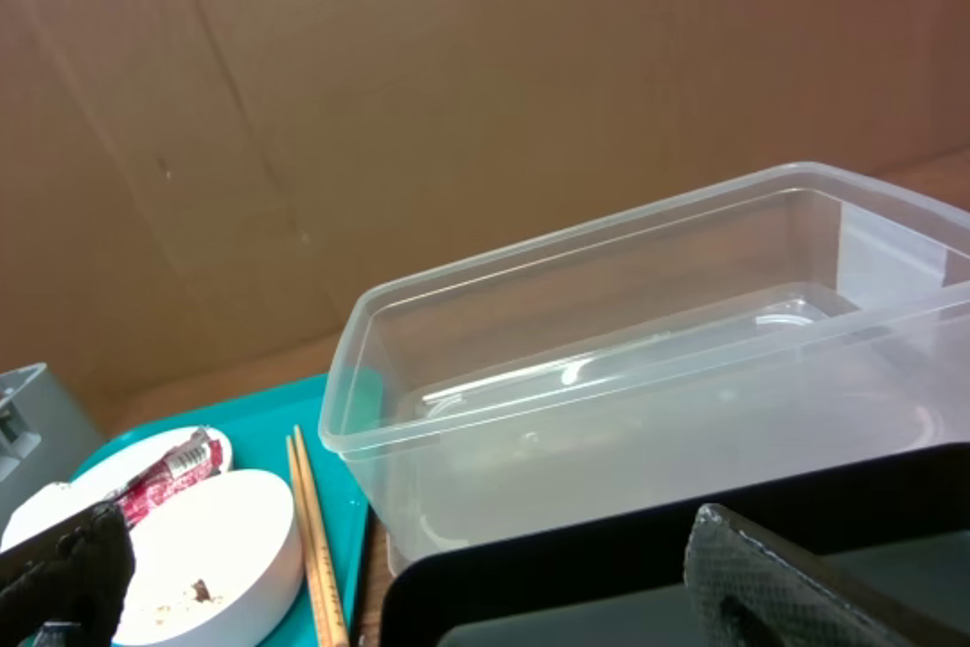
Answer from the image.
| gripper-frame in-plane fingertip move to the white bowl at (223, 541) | left 120 mm and down 216 mm |
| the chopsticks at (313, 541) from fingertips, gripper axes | left 57 mm, down 194 mm and forward 191 mm |
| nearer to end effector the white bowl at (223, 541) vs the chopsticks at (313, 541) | chopsticks |
